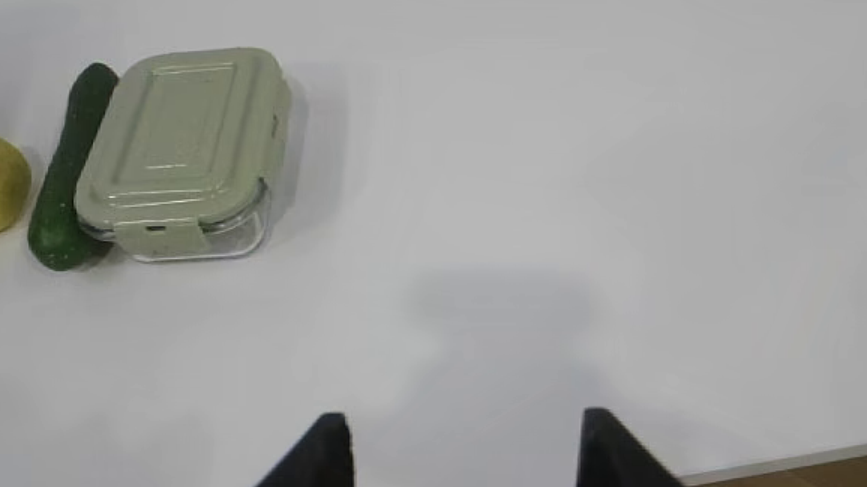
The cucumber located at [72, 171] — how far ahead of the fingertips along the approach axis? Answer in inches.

approx. 13.2 inches

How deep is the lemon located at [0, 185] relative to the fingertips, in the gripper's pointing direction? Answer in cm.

approx. 34.8 centimeters

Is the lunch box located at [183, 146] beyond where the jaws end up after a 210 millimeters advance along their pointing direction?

yes

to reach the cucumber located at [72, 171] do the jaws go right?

no

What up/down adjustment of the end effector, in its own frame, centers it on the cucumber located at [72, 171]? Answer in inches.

down: 1.3 inches

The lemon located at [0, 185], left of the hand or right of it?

left

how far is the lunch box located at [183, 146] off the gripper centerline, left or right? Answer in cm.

left: 14.7 centimeters

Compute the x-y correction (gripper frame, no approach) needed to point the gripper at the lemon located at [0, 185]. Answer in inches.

left: 10.7 inches; down: 1.8 inches

